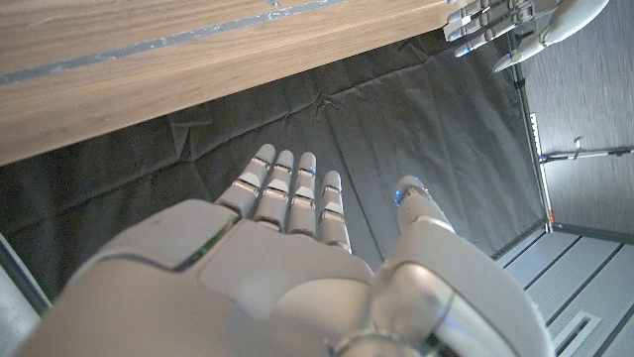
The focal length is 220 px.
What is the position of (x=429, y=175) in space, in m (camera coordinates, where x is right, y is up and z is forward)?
(0.388, 0.037, 0.786)

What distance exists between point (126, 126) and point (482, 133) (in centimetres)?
113.8

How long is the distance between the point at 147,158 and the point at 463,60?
3.450 feet

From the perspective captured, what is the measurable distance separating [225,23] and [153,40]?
0.09 meters

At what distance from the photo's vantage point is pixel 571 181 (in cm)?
169.8

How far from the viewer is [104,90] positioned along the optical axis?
326mm

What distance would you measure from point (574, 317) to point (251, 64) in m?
1.96

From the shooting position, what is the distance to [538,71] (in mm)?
1670

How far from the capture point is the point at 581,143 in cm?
159.6

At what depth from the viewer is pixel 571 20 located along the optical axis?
11.64 inches

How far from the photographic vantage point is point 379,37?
60.1 centimetres

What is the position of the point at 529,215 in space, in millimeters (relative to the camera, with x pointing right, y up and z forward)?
(895, -117, 943)

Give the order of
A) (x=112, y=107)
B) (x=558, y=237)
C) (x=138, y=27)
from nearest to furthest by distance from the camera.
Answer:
(x=138, y=27)
(x=112, y=107)
(x=558, y=237)

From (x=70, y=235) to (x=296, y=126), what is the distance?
577mm

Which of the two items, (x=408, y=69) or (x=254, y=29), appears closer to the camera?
(x=254, y=29)

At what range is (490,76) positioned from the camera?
2.799ft

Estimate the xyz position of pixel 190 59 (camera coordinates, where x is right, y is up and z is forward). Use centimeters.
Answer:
(-20.1, 18.1, 34.0)

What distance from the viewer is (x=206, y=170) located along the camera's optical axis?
22.72 inches

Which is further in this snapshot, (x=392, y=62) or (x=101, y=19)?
(x=392, y=62)

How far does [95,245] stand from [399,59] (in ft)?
3.17

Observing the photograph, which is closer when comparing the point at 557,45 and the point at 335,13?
the point at 335,13

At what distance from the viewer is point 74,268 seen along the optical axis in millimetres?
499

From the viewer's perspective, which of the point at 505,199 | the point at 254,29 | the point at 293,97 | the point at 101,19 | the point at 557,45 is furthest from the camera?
the point at 557,45
